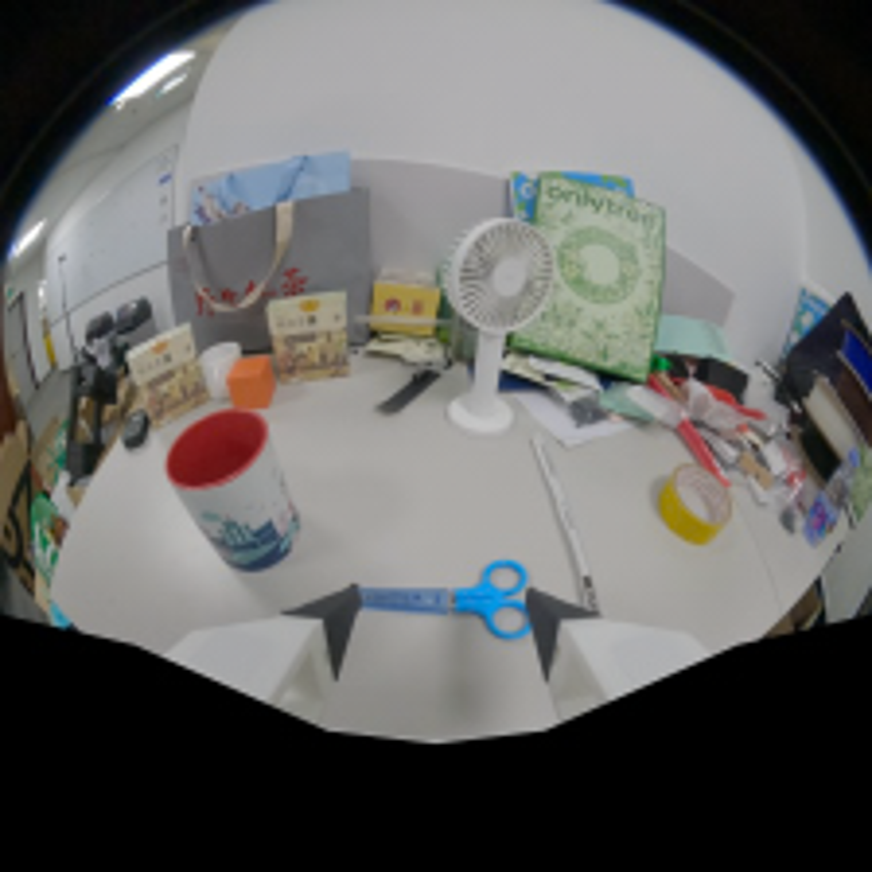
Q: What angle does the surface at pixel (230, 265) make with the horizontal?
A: 83°
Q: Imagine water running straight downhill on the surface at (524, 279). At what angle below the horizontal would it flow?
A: 88°
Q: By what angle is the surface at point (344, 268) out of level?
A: 89°
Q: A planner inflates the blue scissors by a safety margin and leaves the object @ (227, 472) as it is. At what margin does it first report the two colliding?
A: 61 mm
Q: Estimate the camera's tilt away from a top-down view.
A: 51°
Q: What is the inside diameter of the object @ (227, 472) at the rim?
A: 77 mm
